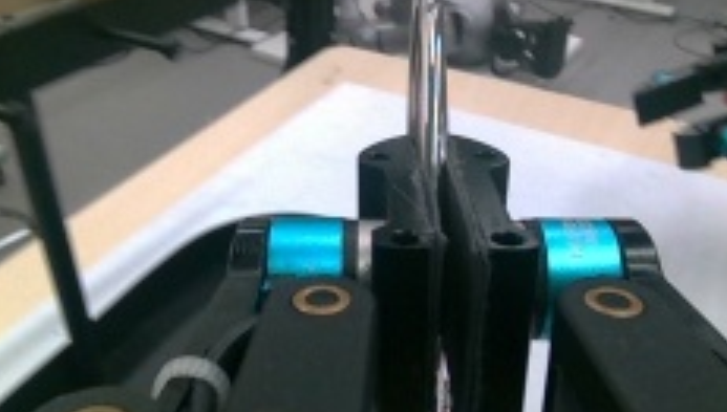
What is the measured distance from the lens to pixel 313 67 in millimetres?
703

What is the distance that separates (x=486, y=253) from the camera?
3.20 inches

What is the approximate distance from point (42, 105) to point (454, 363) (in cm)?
208.2

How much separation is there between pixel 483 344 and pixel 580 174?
0.46m

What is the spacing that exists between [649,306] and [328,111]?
20.96 inches

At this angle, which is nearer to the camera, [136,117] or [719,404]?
[719,404]

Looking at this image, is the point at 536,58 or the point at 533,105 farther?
the point at 536,58

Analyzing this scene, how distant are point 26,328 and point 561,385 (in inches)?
15.14

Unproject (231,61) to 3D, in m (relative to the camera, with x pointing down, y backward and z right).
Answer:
(-0.468, -2.196, -0.427)

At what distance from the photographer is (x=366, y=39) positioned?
2114 millimetres

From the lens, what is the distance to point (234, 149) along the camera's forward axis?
1.839 ft

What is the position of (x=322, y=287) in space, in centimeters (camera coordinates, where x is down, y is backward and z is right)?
(0.9, -7.6, -0.5)

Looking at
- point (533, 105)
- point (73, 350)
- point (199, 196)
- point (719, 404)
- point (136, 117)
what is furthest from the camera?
point (136, 117)

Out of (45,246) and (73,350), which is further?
(73,350)

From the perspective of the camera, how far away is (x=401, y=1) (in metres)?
2.17

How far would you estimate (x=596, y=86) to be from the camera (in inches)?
79.25

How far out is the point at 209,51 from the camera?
2.25 metres

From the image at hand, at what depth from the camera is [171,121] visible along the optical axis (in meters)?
1.87

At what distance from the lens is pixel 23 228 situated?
54.92 inches

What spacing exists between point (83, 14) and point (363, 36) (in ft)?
6.33

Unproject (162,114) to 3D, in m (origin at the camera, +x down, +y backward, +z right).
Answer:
(-0.255, -1.896, -0.560)

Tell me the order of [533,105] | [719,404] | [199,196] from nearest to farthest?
[719,404] < [199,196] < [533,105]

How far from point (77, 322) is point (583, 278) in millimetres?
283
